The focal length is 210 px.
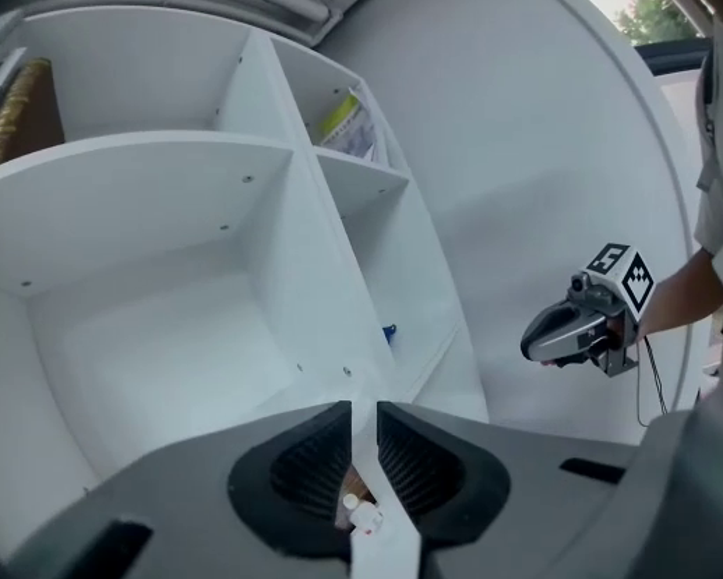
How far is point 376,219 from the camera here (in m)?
0.496

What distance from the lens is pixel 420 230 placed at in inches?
17.27

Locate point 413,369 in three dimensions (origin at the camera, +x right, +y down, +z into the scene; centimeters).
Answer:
(7.3, 11.0, 27.5)

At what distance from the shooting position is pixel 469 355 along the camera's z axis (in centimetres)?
45.6

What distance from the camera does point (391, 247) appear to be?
0.494 metres

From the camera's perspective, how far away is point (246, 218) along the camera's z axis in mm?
313

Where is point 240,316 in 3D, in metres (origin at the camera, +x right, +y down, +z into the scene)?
(-0.217, 0.046, 0.348)

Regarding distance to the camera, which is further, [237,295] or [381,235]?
[381,235]

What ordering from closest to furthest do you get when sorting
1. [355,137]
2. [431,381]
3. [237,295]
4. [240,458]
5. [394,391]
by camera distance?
1. [240,458]
2. [394,391]
3. [237,295]
4. [355,137]
5. [431,381]

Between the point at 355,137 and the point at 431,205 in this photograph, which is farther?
the point at 431,205

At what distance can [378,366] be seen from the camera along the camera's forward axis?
0.735ft

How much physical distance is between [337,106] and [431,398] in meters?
0.850

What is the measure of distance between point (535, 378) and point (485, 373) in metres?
0.206

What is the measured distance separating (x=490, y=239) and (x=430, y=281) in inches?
15.25

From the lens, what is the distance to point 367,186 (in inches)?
15.12

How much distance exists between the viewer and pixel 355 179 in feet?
1.107

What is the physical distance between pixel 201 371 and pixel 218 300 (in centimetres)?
12.2

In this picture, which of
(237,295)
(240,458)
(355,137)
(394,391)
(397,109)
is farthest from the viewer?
(397,109)

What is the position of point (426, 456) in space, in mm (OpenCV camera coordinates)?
(25, 65, 66)

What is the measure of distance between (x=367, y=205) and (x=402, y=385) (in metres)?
0.410

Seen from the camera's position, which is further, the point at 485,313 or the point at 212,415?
the point at 485,313

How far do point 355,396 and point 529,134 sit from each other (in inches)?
34.15

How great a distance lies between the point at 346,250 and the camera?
228 millimetres
